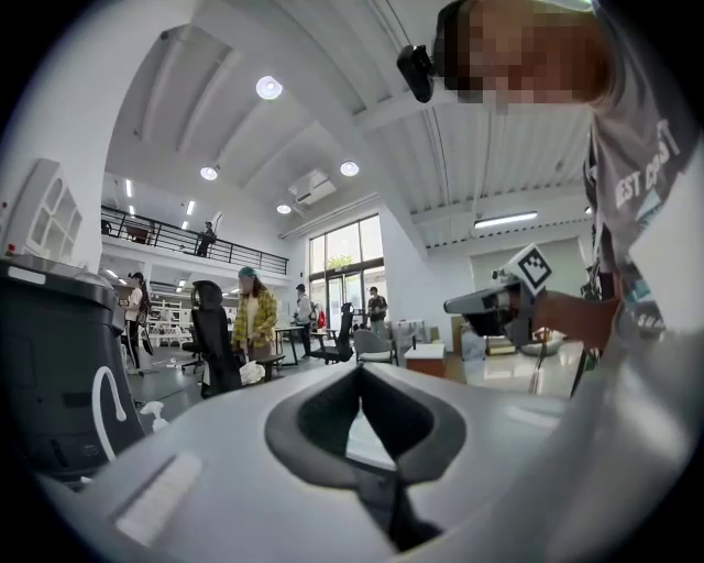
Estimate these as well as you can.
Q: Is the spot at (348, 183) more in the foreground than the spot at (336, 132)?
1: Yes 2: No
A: 2
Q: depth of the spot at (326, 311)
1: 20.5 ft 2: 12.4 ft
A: 1
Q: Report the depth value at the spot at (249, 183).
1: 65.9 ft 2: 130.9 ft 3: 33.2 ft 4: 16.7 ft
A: 4
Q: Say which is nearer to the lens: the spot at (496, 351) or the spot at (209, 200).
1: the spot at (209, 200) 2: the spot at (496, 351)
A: 2
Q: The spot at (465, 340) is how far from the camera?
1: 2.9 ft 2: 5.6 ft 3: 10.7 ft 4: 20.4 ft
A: 3
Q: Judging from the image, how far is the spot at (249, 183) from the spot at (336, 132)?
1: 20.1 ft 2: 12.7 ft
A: 1
